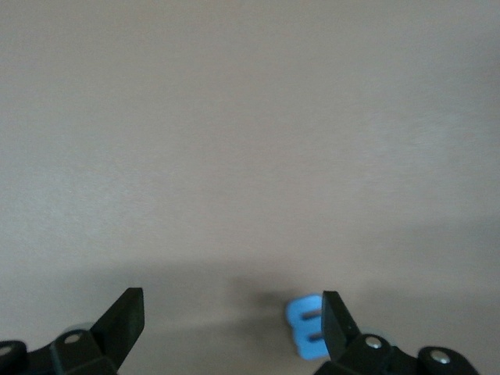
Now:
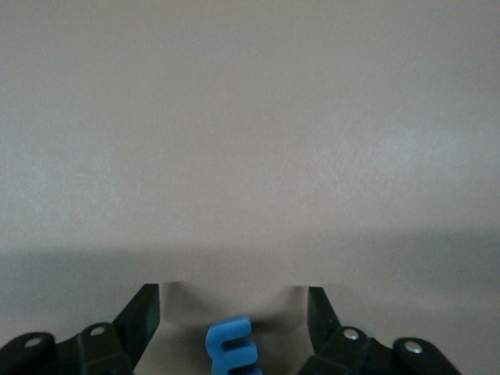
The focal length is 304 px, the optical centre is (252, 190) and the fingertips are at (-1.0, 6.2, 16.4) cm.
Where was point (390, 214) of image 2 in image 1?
[428, 204]
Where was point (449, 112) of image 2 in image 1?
[476, 107]
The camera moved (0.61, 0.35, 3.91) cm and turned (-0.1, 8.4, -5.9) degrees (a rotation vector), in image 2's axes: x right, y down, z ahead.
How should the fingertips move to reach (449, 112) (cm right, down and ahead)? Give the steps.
Same point in image 1: (476, 107)
Lens distortion: small
Corrected for the turn = (476, 107) rotated by (0.1, -8.4, 5.9) degrees = (420, 133)
Disparity in x = 420 - 449 = -29 px
Pixels from centre = 420 - 252 = 168 px
Depth = (focal length * move right - pixels from centre * move ahead) / disparity = (304 * 0.61 - 168 * 3.91) / (-29) = (185.44 - 656.88) / (-29) = -471.44 / (-29) = 16.3 cm
Right of the camera = (x - centre x) * depth / focal length = (449 - 252) * 16.3 / 304 = 10.6 cm
Down from the camera = (y - centre y) * depth / focal length = (112 - 190) * 16.3 / 304 = -4.2 cm
From the fingertips = (right, down, depth) - fingertips = (10.6, -4.2, 16.3) - (-1.0, 6.2, 16.4) = (11.6, -10.4, -0.1) cm
If I closed now, would that point be between the fingertips? no
